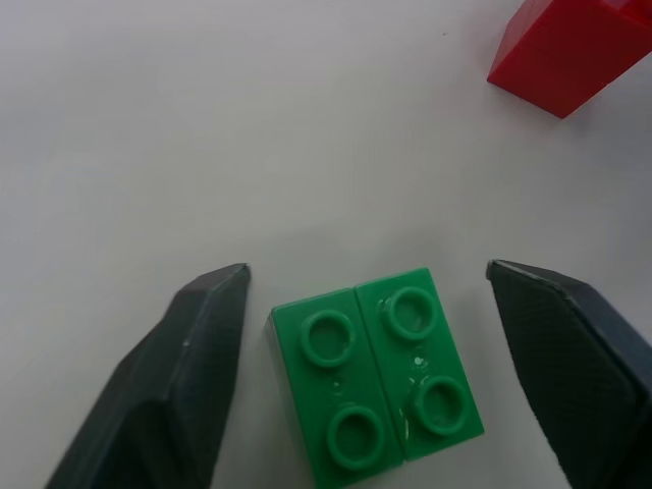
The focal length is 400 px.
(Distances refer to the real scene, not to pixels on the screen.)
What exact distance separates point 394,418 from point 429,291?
0.028 meters

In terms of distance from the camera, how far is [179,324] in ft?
0.218

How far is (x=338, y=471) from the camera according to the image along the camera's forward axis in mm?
78

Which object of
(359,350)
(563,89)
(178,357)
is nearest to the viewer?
(178,357)

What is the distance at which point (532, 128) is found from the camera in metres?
0.136

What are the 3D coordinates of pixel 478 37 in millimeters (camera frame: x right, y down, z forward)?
(55, -76, 143)

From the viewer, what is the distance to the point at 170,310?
2.78 inches

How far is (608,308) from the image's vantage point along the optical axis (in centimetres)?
6.8

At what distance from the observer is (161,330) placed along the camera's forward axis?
6.6 cm

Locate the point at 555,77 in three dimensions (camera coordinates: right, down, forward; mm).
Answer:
(74, -54, 128)

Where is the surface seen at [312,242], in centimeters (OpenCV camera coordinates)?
(-0.4, -0.1, 10.9)

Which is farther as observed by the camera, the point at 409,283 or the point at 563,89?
the point at 563,89

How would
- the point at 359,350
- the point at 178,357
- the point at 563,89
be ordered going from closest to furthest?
the point at 178,357 → the point at 359,350 → the point at 563,89

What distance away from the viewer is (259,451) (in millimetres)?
92

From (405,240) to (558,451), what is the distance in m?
0.060

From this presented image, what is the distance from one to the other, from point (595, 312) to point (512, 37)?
0.344ft

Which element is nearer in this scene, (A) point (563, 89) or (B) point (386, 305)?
(B) point (386, 305)

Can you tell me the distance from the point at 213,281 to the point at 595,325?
0.223 ft

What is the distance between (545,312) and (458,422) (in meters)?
0.029

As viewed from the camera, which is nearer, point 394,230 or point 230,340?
point 230,340

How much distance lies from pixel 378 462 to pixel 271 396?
1.20 inches

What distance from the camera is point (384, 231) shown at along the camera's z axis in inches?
4.46

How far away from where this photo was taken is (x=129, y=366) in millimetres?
61
